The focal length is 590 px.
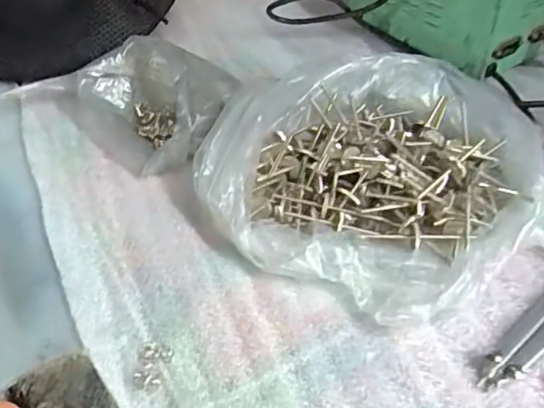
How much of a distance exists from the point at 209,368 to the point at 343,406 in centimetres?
6.4

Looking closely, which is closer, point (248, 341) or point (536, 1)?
point (248, 341)

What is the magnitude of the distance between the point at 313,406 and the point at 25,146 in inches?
10.22

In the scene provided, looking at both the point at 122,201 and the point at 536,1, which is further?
the point at 536,1

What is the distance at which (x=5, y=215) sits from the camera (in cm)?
35.7

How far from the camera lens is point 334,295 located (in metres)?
0.32

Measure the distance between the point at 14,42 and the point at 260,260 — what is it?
0.930ft

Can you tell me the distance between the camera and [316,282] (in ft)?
1.06

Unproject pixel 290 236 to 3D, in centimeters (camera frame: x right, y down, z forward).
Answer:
(0.9, 1.7, 32.6)

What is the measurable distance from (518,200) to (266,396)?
6.76 inches

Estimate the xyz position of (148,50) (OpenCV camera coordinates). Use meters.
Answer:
(-0.092, -0.114, 0.425)

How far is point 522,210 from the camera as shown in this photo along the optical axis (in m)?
0.33

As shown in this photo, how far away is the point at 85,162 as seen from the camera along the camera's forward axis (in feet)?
1.29

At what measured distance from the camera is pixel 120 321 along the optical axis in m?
0.30

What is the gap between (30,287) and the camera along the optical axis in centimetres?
31.5

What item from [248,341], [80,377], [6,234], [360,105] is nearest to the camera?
[80,377]

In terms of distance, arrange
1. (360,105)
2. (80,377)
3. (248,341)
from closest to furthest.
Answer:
(80,377) < (248,341) < (360,105)

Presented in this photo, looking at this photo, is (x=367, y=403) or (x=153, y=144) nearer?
(x=367, y=403)

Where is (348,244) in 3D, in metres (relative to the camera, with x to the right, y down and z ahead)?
(0.038, 0.020, 0.316)

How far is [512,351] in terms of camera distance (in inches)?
11.79

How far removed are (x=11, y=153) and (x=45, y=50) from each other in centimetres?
9.3

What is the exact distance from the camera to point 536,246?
0.35 metres
